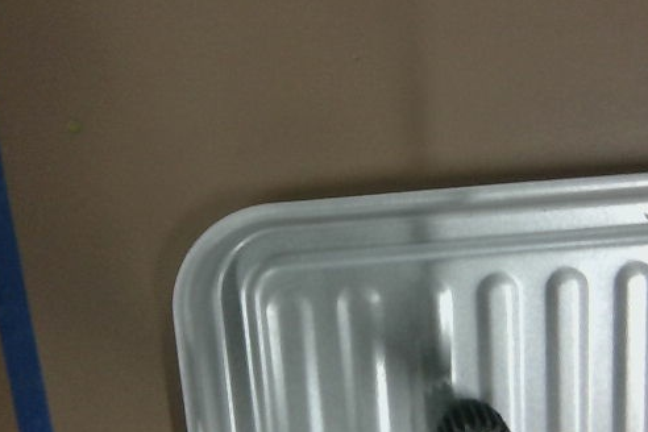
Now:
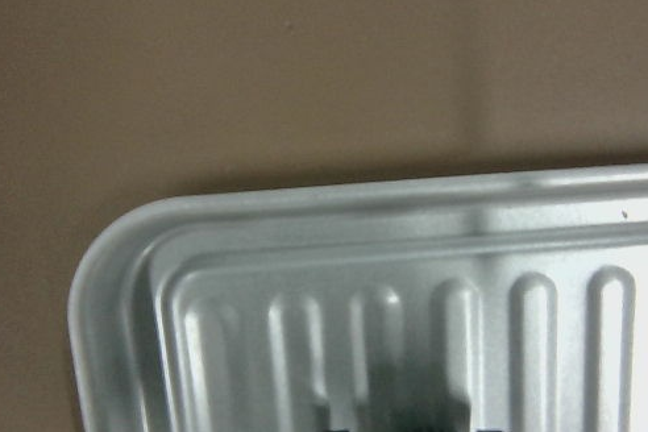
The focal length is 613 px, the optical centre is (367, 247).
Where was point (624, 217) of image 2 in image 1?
[647, 218]
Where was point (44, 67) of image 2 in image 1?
[152, 97]
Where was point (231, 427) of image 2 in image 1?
[303, 403]
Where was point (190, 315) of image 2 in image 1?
[270, 306]
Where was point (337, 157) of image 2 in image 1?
[396, 169]
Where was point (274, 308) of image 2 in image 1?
[342, 300]
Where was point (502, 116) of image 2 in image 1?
[538, 132]
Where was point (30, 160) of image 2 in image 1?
[139, 174]
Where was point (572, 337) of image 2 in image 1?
[602, 325]
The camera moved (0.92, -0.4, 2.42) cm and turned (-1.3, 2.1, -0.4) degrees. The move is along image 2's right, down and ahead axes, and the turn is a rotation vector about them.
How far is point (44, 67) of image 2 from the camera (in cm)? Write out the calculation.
In image 1: (152, 97)
Lens distortion: small
With the camera's turn undone = (152, 97) rotated by (1.3, -2.1, 0.4) degrees = (126, 78)
Disparity in x = 126 − 44 = 82 px
Pixels from centre = 126 − 367 = -241 px
Depth = (focal length × move right − pixels from centre × move ahead) ÷ disparity = (613 × 0.92 − (-241) × 2.42) ÷ 82 = (563.96 − (-583.22)) ÷ 82 = 1147.18 ÷ 82 = 14.0 cm
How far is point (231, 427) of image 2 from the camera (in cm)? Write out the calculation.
In image 1: (303, 403)
Lens distortion: small
With the camera's turn undone = (303, 403) rotated by (1.3, -2.1, 0.4) degrees = (280, 388)
Disparity in x = 280 − 231 = 49 px
Pixels from centre = 280 − 367 = -87 px
Depth = (focal length × move right − pixels from centre × move ahead) ÷ disparity = (613 × 0.92 − (-87) × 2.42) ÷ 49 = (563.96 − (-210.54)) ÷ 49 = 774.5 ÷ 49 = 15.8 cm
